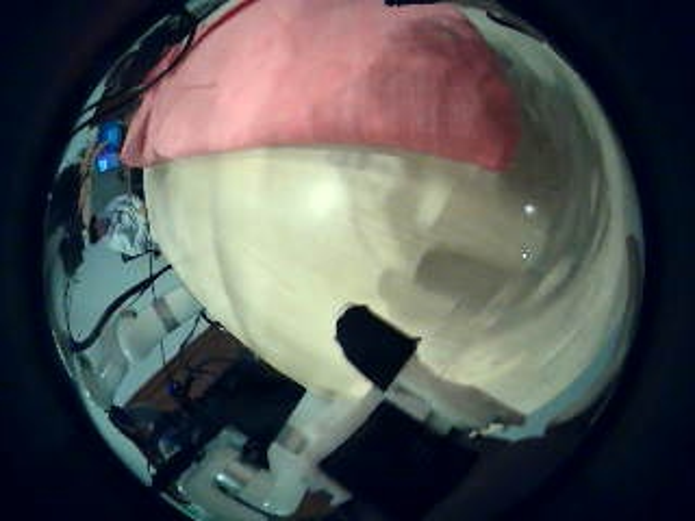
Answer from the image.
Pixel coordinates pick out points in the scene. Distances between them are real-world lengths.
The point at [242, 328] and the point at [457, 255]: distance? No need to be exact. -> It's about 31 centimeters.
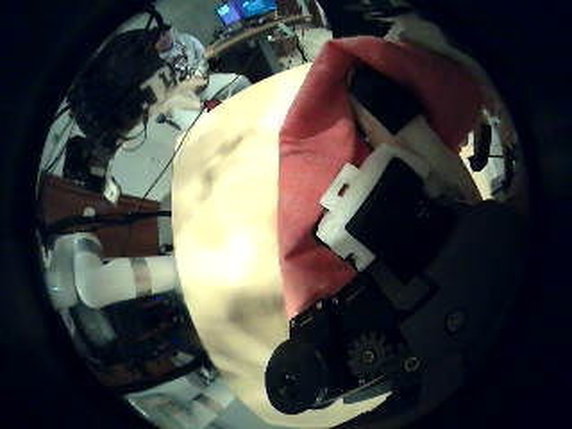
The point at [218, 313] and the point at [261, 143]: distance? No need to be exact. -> It's about 34 centimeters.
